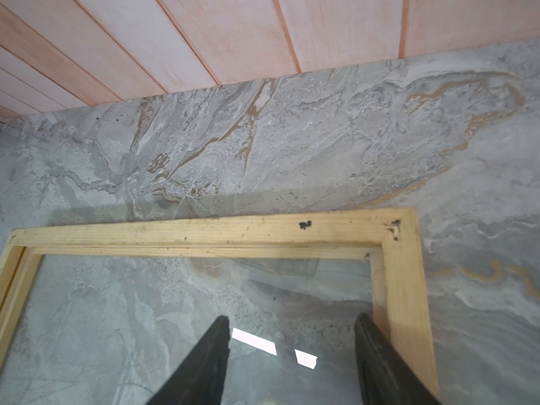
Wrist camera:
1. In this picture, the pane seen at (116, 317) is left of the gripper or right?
Compared with the jaws, the pane seen at (116, 317) is off to the left.
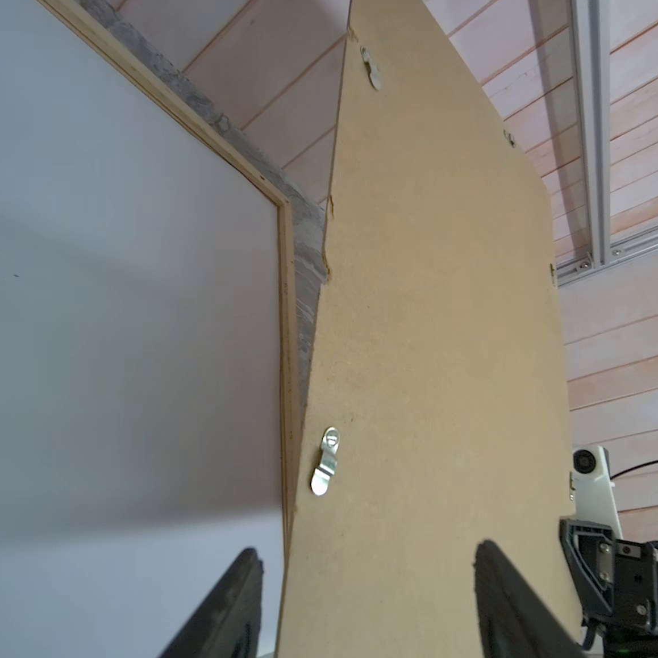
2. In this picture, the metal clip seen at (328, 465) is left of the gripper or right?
Compared with the jaws, the metal clip seen at (328, 465) is off to the left.
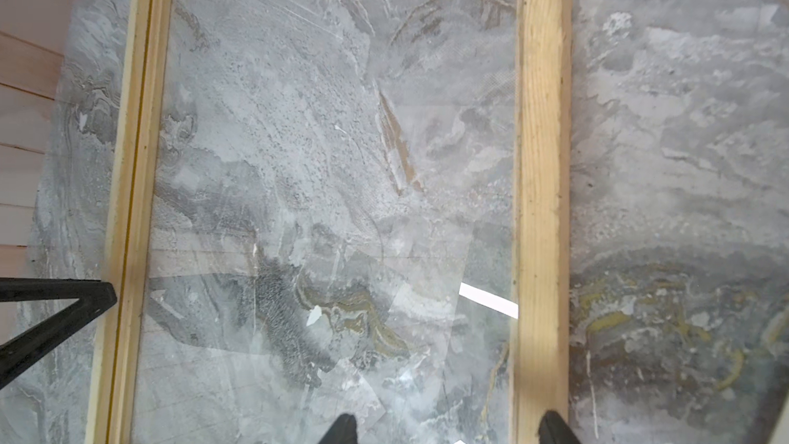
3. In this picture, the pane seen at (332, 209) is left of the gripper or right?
Compared with the jaws, the pane seen at (332, 209) is off to the left.
